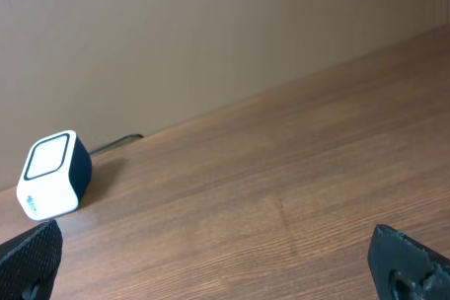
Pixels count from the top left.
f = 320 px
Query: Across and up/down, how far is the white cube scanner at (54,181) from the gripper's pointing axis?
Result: 24 centimeters to the left; 20 centimeters down
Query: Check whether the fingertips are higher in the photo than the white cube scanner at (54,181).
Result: no
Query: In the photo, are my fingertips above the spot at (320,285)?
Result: yes
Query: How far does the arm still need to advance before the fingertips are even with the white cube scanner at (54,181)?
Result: around 32 centimeters
